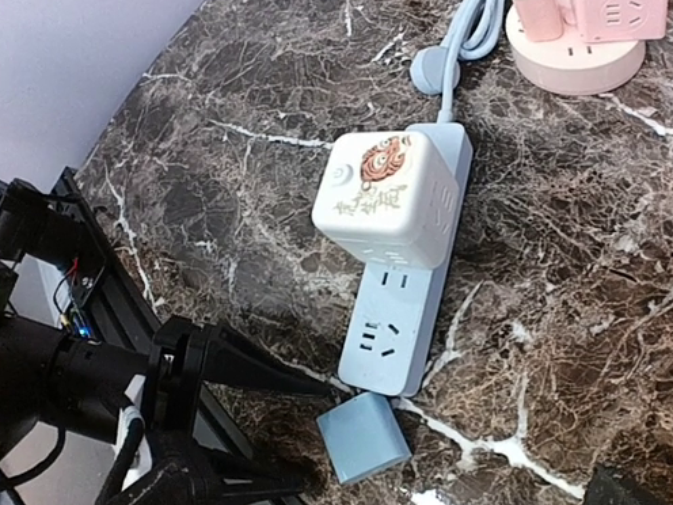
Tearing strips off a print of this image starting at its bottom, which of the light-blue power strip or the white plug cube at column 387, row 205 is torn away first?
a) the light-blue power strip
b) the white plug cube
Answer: a
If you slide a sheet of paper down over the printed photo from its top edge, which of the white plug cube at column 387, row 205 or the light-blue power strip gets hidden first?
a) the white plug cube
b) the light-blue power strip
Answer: a
